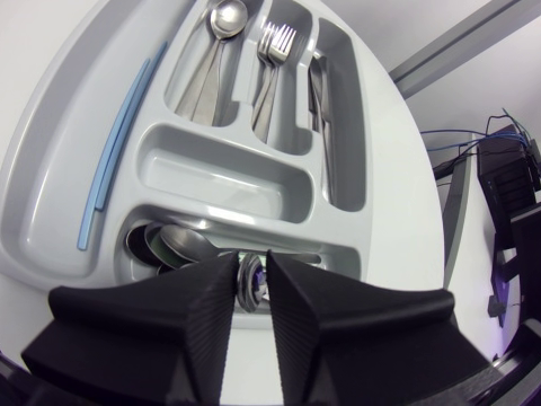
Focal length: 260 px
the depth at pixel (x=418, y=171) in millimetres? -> 385 mm
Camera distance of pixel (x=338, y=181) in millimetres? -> 253 mm
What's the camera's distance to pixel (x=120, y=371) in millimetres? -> 32 mm
